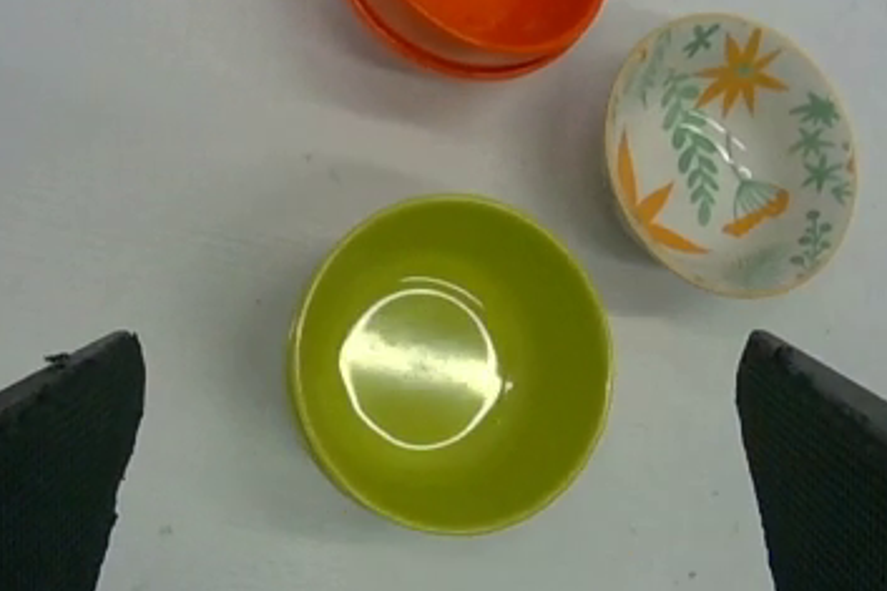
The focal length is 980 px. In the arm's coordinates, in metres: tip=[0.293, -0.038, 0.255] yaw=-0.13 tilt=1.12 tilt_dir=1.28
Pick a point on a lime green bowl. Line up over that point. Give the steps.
Lime green bowl: pixel (448, 343)
Spot straight below the gripper: (255, 453)
Offset right in the image ≈ 0.068 m
Offset up in the image ≈ 0.041 m
Image right, in the arm's axes = (cos(yaw), sin(yaw)) = (cos(-0.13), sin(-0.13)) = (0.992, -0.130)
Image up, in the arm's axes = (-sin(yaw), cos(yaw)) = (0.130, 0.992)
Move = offset right × image right + offset up × image up = 0.068 × (0.992, -0.130) + 0.041 × (0.130, 0.992) = (0.073, 0.032) m
New position = tip + move = (0.293, -0.038) + (0.073, 0.032) = (0.366, -0.006) m
Length of the move = √(0.073² + 0.032²) = 0.080 m
Lined up already (within 0.02 m)? 0.080 ≥ 0.02, so no
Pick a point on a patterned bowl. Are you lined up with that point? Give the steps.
Patterned bowl: pixel (732, 154)
Spot straight below the gripper: (255, 453)
Offset right in the image ≈ 0.209 m
Offset up in the image ≈ 0.137 m
Image right, in the arm's axes = (cos(yaw), sin(yaw)) = (cos(-0.13), sin(-0.13)) = (0.992, -0.130)
Image up, in the arm's axes = (-sin(yaw), cos(yaw)) = (0.130, 0.992)
Move = offset right × image right + offset up × image up = 0.209 × (0.992, -0.130) + 0.137 × (0.130, 0.992) = (0.225, 0.109) m
New position = tip + move = (0.293, -0.038) + (0.225, 0.109) = (0.518, 0.071) m
Length of the move = √(0.225² + 0.109²) = 0.250 m
Lined up (within 0.02 m)? 0.250 ≥ 0.02, so no
